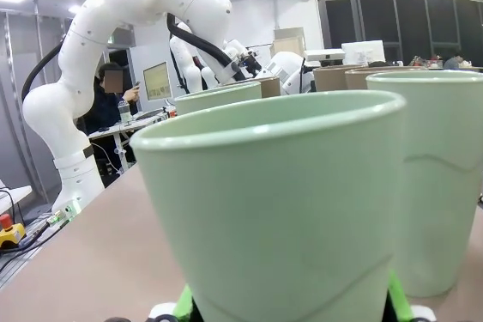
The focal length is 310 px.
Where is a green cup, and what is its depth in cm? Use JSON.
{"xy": [281, 212], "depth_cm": 5.9}
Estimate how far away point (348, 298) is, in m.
0.073
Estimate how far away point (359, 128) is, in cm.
5.5
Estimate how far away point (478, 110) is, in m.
0.145
